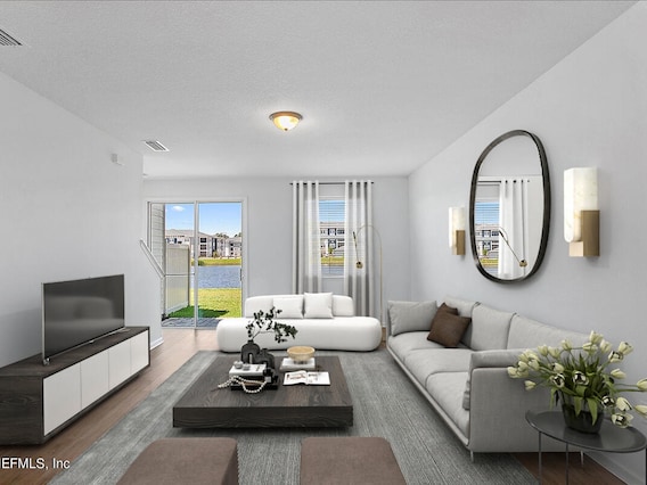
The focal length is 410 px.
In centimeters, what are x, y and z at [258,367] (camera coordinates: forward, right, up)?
(366, -59, -113)

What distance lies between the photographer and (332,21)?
7.95 ft

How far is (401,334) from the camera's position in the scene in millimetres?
5004

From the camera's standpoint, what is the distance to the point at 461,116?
420 cm

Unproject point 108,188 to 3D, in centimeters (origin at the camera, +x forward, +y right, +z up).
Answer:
(462, -248, 63)

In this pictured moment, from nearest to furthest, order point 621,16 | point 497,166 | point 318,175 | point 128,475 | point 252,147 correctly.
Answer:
1. point 128,475
2. point 621,16
3. point 497,166
4. point 252,147
5. point 318,175

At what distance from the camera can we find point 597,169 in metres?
2.69

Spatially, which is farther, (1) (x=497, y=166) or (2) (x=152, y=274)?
(2) (x=152, y=274)

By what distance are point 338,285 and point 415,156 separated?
270 cm

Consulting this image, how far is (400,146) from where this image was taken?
5350 mm

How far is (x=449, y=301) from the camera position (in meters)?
4.88

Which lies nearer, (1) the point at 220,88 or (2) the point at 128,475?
(2) the point at 128,475

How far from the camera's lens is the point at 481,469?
2580mm

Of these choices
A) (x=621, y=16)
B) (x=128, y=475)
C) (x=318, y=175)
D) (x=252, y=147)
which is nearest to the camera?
(x=128, y=475)

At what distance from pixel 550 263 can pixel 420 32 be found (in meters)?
1.99

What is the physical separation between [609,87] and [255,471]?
3.24 m

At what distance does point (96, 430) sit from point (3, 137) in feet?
7.80

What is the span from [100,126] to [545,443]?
489 cm

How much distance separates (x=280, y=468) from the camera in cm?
259

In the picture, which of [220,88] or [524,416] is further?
[220,88]

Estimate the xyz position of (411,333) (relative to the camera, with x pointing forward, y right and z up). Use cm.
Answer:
(495, 106, -109)

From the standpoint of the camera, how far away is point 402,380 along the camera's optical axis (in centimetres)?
434

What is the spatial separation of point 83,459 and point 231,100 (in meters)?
3.00
